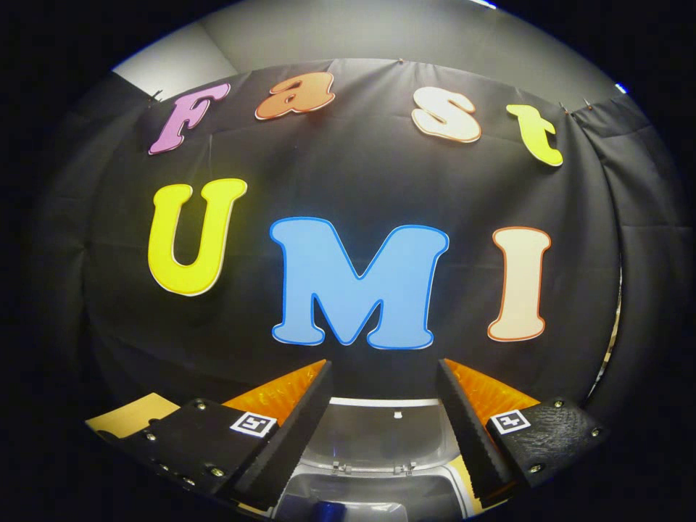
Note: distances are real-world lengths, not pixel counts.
Operator: Tell me the distance between point column 454, row 159 and point column 217, row 225.
Robot: About 54.4 centimetres.
Operator: What's the depth to point column 217, row 225?
Robot: About 43.8 centimetres.
Operator: How far does point column 364, row 359 lie from the point of view of this shot?
Robot: About 42.8 centimetres.
Operator: Looking at this photo, what's the depth of point column 454, row 159?
Robot: About 42.8 centimetres.
Operator: Camera-to-point column 547, row 240 range?
Robot: About 39.3 centimetres.
Operator: Find the distance between point column 386, row 135 and the camera.
Robot: About 44.5 centimetres.
